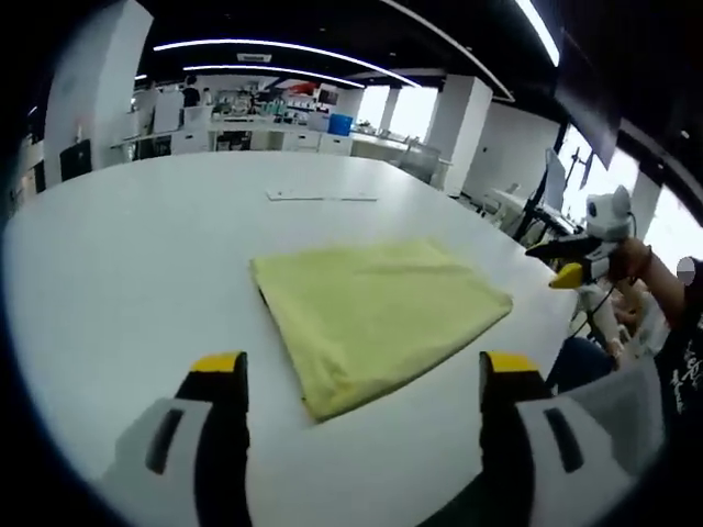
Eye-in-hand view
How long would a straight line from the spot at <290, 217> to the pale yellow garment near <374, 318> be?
about 27.1 centimetres

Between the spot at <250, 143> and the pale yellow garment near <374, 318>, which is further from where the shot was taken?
the spot at <250, 143>

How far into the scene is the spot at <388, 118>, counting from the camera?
about 532.7 centimetres

